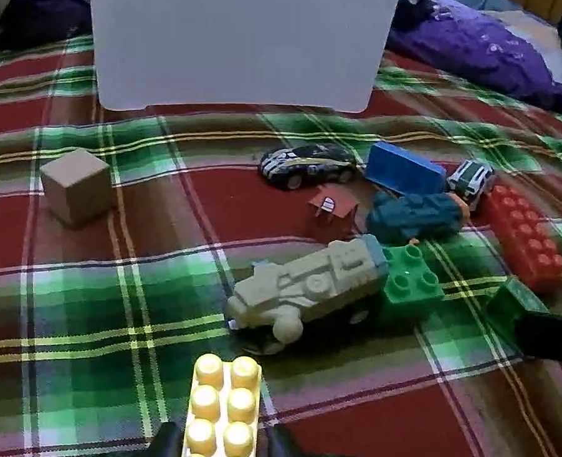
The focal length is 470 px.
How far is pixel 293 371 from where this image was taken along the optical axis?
17.5 cm

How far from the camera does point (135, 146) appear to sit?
0.300m

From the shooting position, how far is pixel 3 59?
48.2 centimetres

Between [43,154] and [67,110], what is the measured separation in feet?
0.257

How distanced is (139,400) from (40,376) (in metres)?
0.041

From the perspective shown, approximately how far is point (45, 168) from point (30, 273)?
0.064m

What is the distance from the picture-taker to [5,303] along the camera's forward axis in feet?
0.573

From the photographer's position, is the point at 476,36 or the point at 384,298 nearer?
the point at 384,298

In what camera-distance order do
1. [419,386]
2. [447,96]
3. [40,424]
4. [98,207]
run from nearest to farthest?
1. [40,424]
2. [419,386]
3. [98,207]
4. [447,96]

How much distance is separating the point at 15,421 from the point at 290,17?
32.4 centimetres

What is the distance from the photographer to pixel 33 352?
0.524 ft

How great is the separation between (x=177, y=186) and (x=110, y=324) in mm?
107

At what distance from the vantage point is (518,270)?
24.4cm

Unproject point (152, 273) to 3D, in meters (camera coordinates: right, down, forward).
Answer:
(-0.057, 0.019, 0.202)

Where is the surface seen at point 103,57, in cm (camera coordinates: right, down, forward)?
(-12.8, -13.7, 32.2)

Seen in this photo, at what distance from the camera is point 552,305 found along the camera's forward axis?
233 mm

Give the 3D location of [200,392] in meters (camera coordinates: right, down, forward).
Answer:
(-0.025, 0.051, 0.137)

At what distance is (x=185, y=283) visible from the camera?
0.653 feet

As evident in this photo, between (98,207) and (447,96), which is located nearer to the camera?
(98,207)

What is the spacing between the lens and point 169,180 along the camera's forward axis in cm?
26.6

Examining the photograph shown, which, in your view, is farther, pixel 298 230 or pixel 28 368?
pixel 298 230

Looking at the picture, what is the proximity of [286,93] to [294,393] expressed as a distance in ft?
0.915

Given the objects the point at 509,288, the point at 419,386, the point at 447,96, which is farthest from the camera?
the point at 447,96
